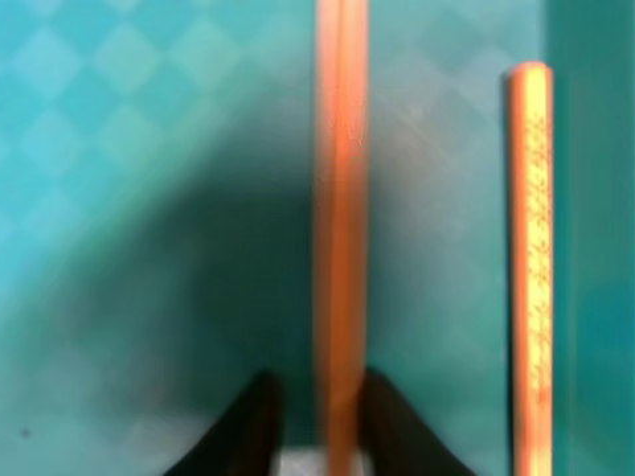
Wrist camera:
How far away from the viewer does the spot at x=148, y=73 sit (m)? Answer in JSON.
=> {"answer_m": 0.095}
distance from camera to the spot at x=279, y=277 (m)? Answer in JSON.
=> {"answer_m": 0.097}
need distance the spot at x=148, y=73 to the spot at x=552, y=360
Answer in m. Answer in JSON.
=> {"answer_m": 0.110}
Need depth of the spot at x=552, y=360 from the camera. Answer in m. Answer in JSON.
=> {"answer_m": 0.094}
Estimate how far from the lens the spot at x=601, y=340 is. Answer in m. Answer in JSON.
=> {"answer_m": 0.087}
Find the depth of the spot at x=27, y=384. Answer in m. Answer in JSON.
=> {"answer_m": 0.099}
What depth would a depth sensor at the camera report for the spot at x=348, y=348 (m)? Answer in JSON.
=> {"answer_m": 0.094}
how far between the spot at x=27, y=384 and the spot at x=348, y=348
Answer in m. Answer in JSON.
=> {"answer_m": 0.075}
